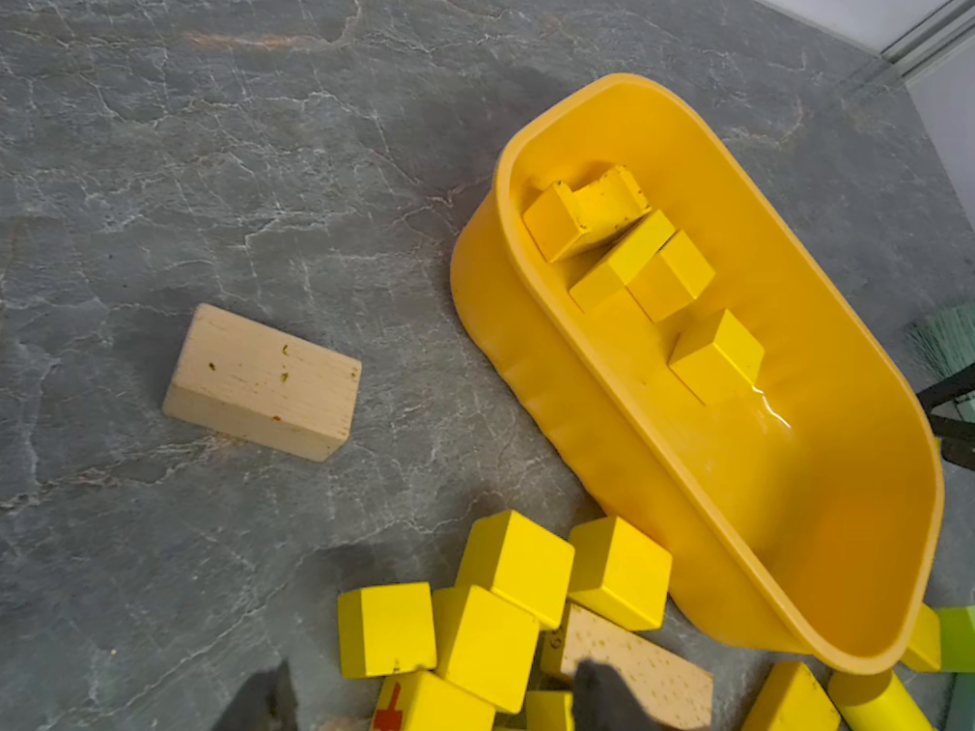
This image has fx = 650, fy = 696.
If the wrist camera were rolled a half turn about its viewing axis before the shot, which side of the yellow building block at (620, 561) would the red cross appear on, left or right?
Right
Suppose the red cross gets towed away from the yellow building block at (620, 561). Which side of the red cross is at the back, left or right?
Right
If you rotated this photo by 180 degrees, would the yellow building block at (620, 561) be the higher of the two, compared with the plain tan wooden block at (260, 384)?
Yes
